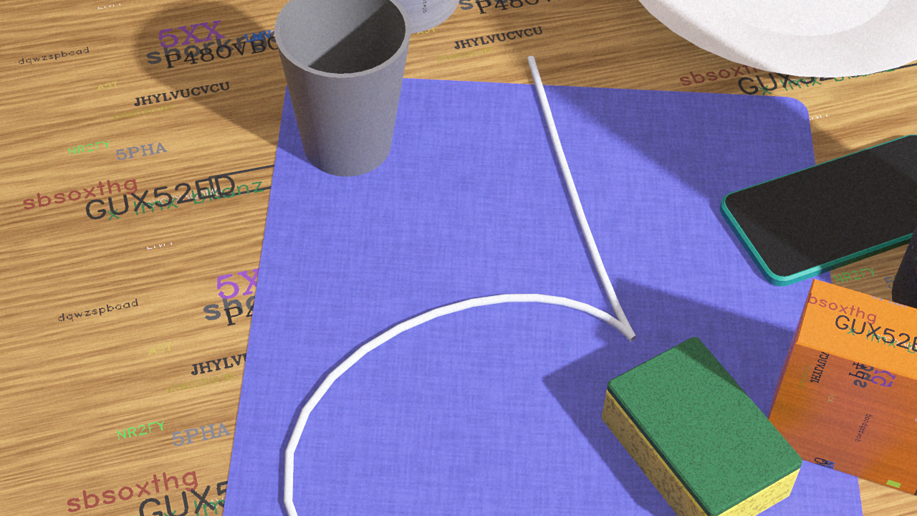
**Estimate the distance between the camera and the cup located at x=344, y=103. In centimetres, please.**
85.6 cm.

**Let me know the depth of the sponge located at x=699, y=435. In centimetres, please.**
77.4 cm.

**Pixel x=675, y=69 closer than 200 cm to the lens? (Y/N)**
Y.

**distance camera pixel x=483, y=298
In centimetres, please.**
86.0 cm.

